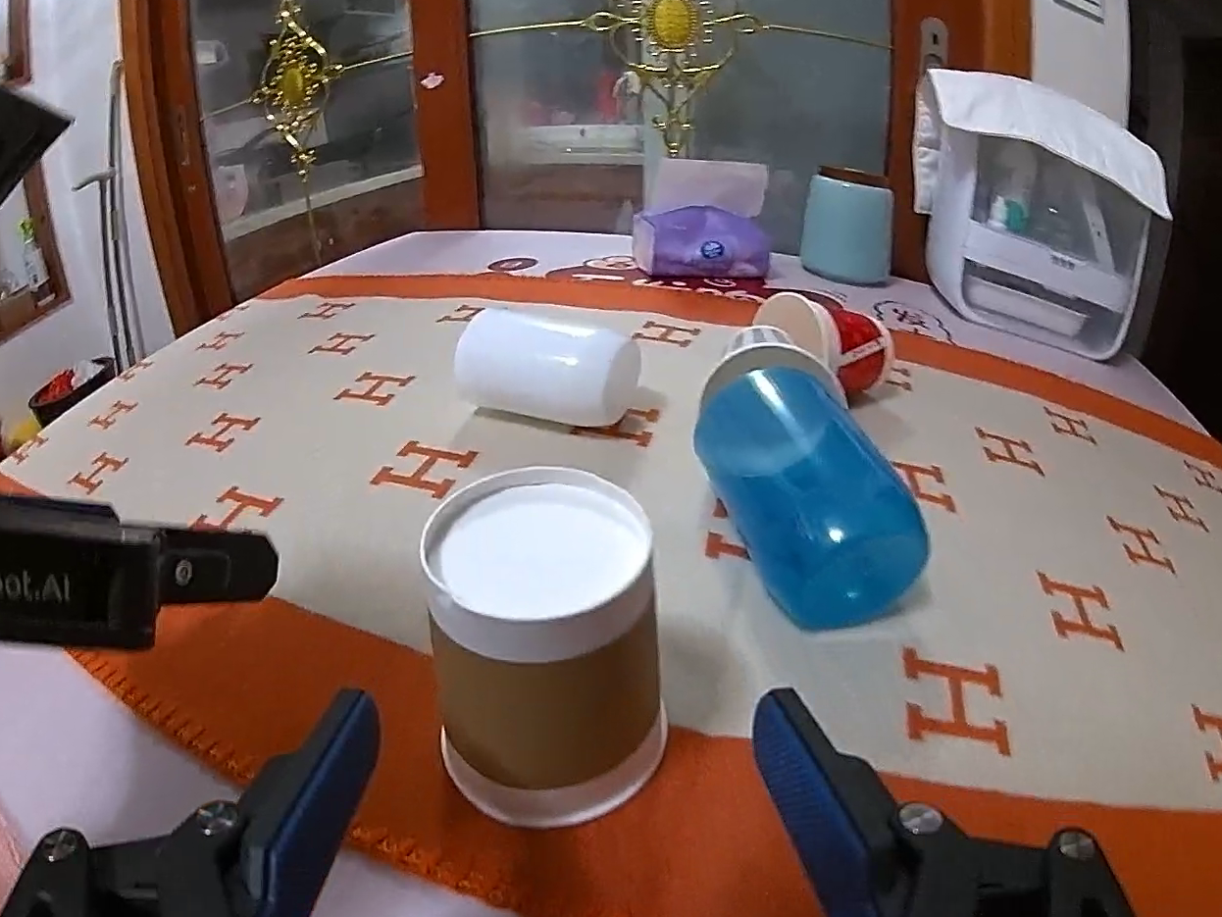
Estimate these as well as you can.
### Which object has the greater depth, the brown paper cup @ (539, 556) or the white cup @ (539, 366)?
white cup

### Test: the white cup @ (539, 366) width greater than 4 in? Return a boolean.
False

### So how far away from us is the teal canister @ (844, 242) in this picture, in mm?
574

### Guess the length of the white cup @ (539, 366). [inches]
4.1

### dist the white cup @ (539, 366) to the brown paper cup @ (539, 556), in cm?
20.2

